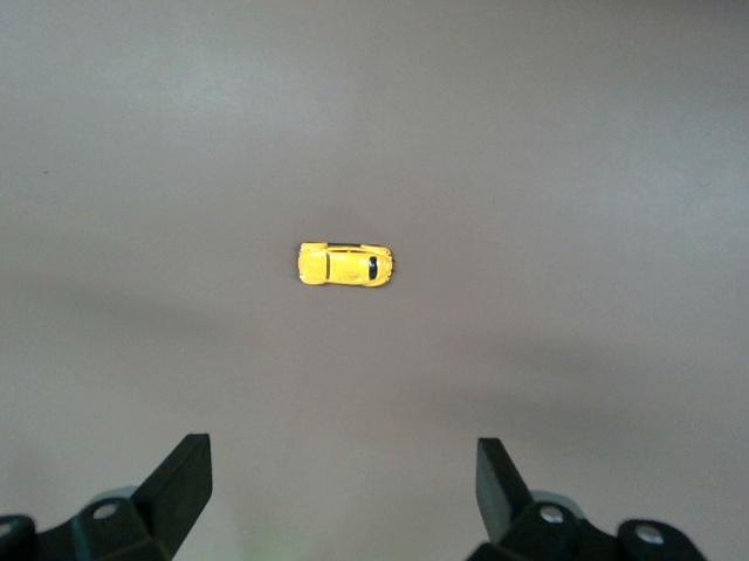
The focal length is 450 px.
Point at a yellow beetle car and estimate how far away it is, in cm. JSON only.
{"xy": [339, 263], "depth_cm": 49.0}
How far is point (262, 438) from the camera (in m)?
0.575
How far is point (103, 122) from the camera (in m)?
0.511
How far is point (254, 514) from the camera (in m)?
0.598
